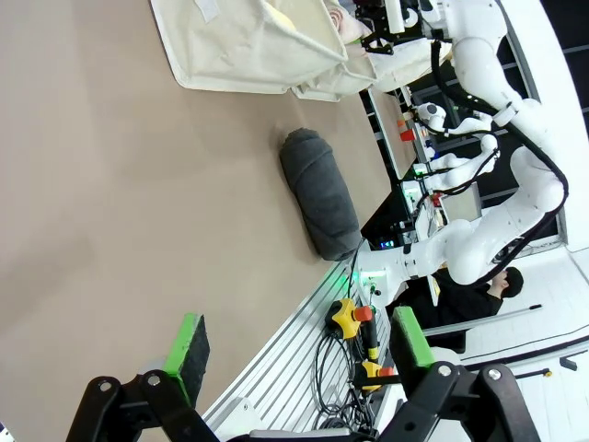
<question>Estimate the camera's range to the spot at pixel (526,327). Answer in centimetres. Just the number.</question>
<answer>283.8</answer>
<question>Could you estimate how far the spot at pixel (232,226) is from the camera (centimetres)? Just the number.</question>
<answer>37.8</answer>
<question>Okay, the spot at pixel (538,69) versus the yellow star knob seen at (342,319): which one's closer to the camera?</question>
<answer>yellow star knob seen at (342,319)</answer>
<question>How far is the spot at pixel (142,405) away from the spot at pixel (202,269) (centimetres)? Just the number.</question>
<answer>24.2</answer>
<question>What's the distance to the spot at pixel (142,405) from the camera position (centimetres)? Just the number.</question>
<answer>8.4</answer>
